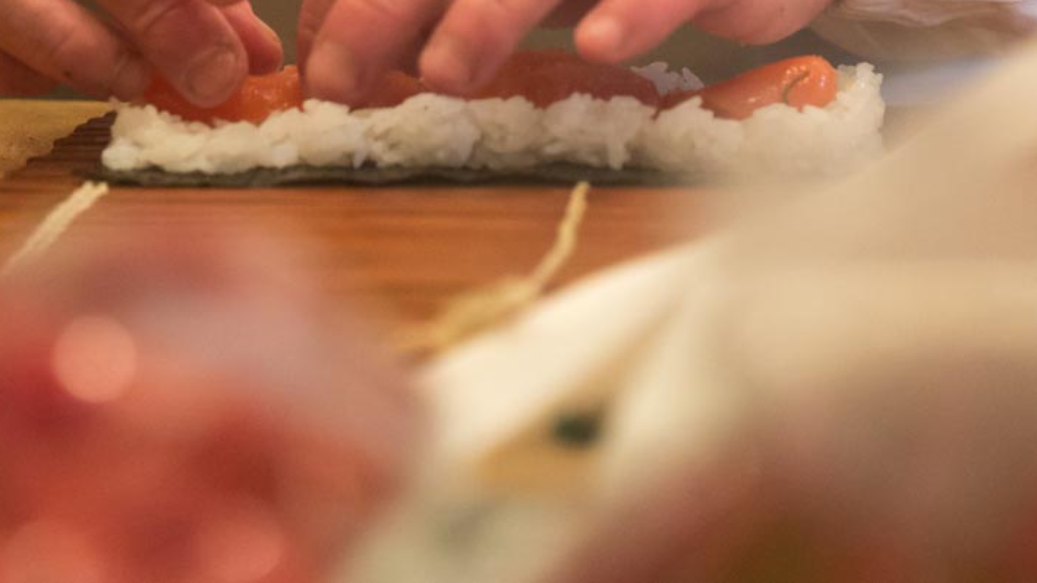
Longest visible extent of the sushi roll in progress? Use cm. From one end to the other, the sushi roll in progress is roughly 19.0cm.
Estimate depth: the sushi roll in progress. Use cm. The sushi roll in progress sits 51.0cm from the camera.
